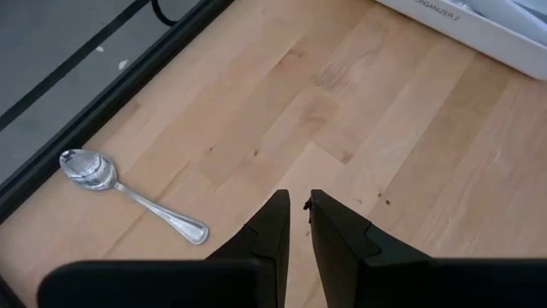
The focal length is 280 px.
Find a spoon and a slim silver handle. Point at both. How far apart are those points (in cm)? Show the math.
Spoon: pixel (88, 168), depth ≈ 28.8 cm
Slim silver handle: pixel (191, 228), depth ≈ 28.6 cm
Offset across the image ≈ 12.5 cm
Depth offset = 28.8 − 28.6 = 0.2 cm
Distance = √(offset across the image² + depth offset²) = √(12.5² + 0.2²) = 12.5 cm
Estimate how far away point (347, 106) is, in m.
0.32
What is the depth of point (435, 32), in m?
0.35
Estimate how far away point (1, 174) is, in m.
1.24
